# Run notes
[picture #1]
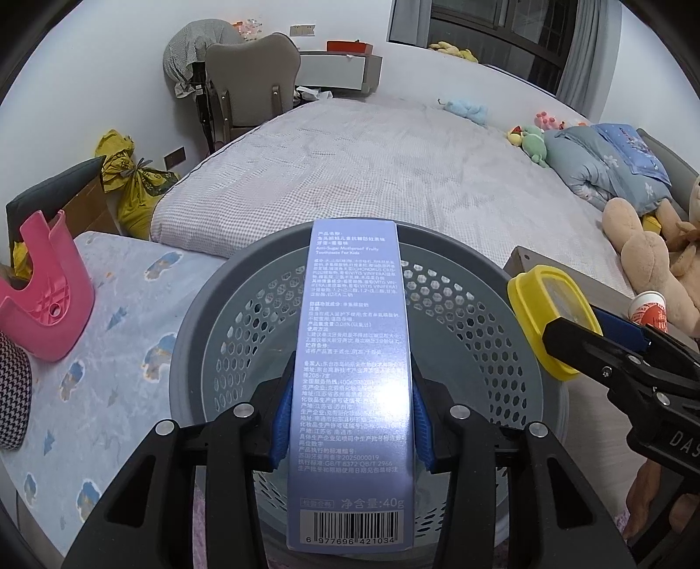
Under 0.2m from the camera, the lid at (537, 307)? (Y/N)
Y.
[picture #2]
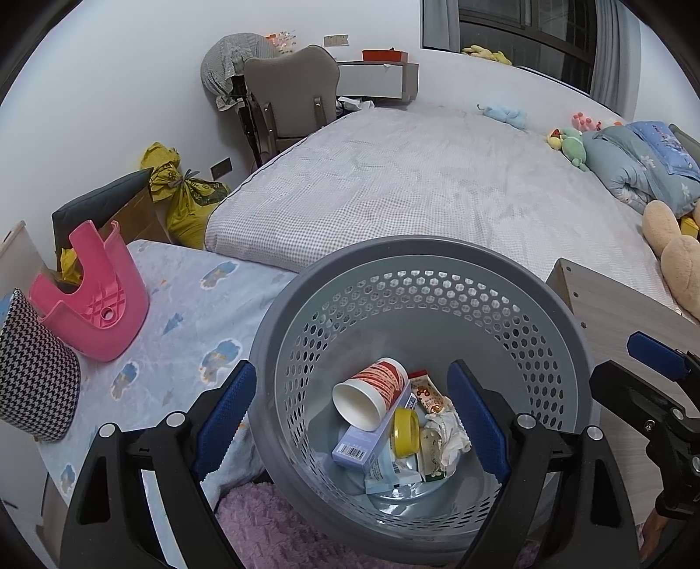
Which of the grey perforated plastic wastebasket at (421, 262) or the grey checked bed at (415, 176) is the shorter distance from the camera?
The grey perforated plastic wastebasket.
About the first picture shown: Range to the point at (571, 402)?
Around 0.157m.
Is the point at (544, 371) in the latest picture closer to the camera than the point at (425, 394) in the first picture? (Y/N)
N.
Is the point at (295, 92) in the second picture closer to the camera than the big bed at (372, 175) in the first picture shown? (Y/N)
N.
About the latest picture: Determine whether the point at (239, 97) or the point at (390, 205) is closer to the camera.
The point at (390, 205).
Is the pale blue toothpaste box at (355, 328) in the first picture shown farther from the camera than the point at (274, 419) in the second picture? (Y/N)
N.
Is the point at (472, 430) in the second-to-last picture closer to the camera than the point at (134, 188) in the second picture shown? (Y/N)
Y.
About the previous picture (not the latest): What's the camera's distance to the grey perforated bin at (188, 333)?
Around 0.136m.
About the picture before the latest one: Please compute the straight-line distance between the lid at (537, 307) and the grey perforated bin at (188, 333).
Around 0.190m.
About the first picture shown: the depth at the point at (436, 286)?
Around 0.255m.
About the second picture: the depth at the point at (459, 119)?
Around 1.022m.
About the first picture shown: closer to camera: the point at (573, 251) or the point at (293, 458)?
The point at (293, 458).
